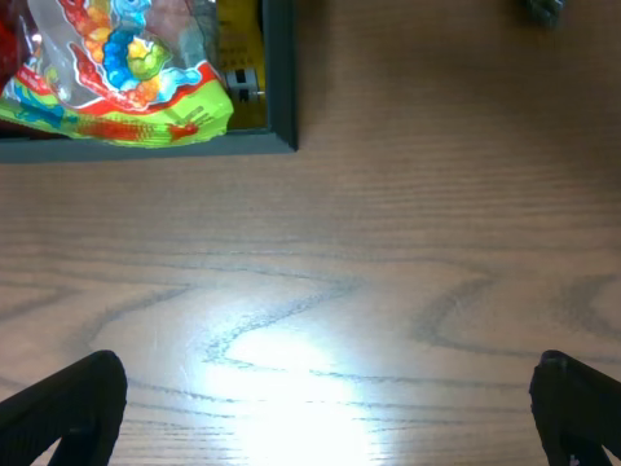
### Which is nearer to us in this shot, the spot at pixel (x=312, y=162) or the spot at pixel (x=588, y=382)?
the spot at pixel (x=588, y=382)

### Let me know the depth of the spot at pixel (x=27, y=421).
roughly 2.7 in

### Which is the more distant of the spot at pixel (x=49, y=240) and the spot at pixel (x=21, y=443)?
the spot at pixel (x=49, y=240)

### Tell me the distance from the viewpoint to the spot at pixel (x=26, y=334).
roughly 11.6 in

